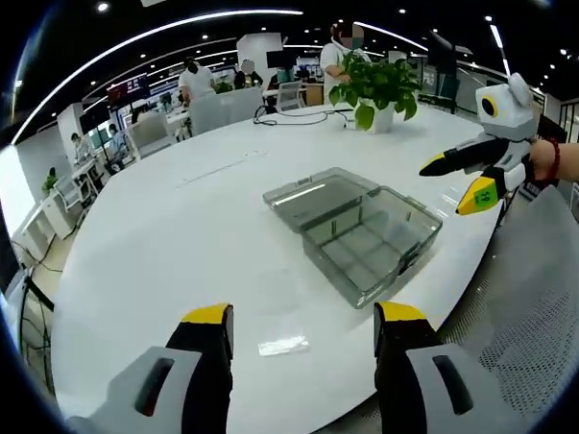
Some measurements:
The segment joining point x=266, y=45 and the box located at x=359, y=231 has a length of 234.7 inches.
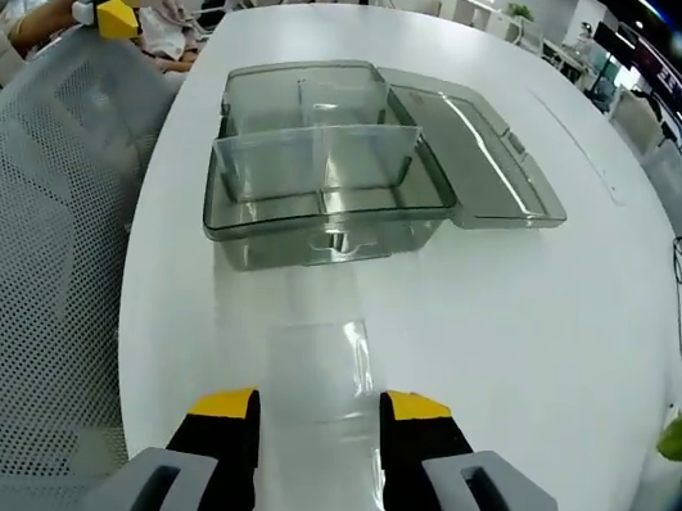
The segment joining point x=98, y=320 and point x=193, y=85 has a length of 10.9 inches.
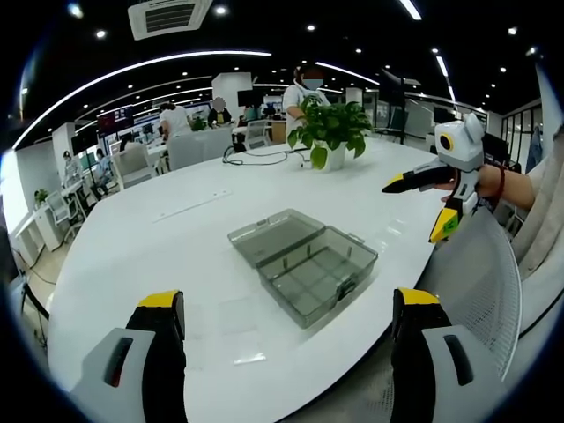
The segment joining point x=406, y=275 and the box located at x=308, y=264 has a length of 7.3 inches.
